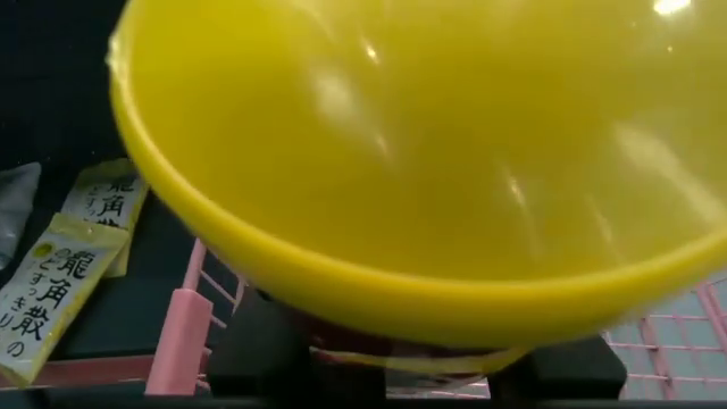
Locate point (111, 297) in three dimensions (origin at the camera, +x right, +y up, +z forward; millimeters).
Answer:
(-313, -114, 467)

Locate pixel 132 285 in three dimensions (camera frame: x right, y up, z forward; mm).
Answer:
(-291, -101, 473)

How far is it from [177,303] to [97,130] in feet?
1.46

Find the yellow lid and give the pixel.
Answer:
[432,148]

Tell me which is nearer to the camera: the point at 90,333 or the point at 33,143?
the point at 90,333

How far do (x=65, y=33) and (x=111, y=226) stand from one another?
237 mm

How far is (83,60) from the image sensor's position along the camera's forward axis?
0.43m

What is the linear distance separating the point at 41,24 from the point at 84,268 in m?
0.28

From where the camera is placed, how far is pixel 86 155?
0.57m

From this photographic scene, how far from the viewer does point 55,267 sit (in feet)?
1.55

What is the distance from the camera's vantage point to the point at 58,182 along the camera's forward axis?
588mm

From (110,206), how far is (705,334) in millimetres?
677

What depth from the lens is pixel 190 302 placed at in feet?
0.71

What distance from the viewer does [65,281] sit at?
46.1 cm

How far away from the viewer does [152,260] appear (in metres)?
0.49

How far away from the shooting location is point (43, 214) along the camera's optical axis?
556mm

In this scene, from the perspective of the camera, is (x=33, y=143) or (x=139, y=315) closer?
(x=139, y=315)
